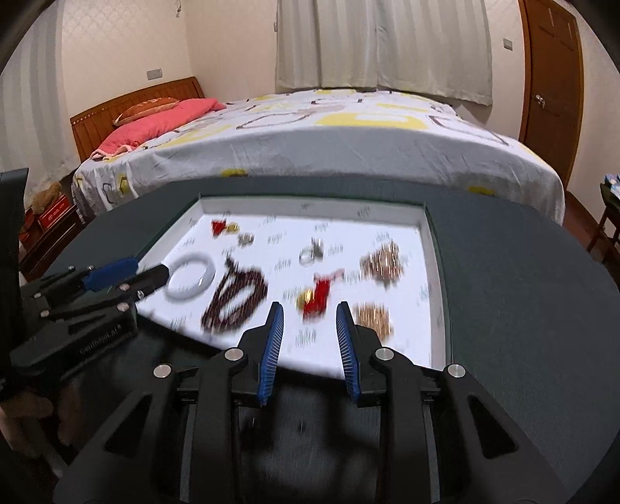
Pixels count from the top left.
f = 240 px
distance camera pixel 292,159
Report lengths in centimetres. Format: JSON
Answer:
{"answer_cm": 50}
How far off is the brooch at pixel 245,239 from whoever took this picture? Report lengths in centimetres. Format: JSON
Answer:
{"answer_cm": 30}
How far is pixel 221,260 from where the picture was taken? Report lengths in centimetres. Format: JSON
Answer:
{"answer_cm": 27}
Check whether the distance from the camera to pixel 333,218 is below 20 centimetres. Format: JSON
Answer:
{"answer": false}
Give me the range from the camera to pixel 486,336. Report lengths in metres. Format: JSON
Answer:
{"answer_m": 0.16}
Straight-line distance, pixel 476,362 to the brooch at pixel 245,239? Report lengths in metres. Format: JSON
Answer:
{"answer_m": 0.29}
